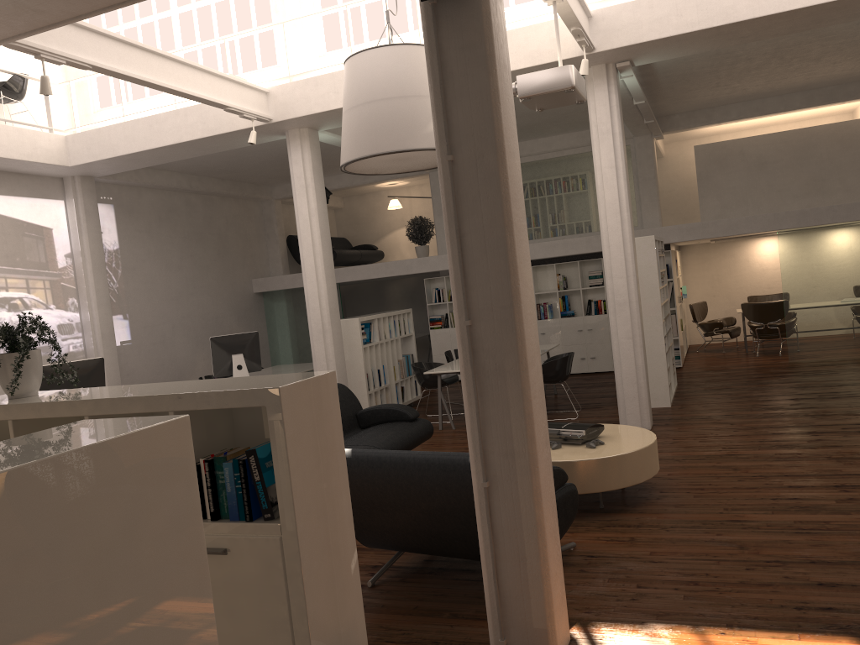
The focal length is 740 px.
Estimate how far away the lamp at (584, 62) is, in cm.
896.9
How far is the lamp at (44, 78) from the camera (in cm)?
742.2
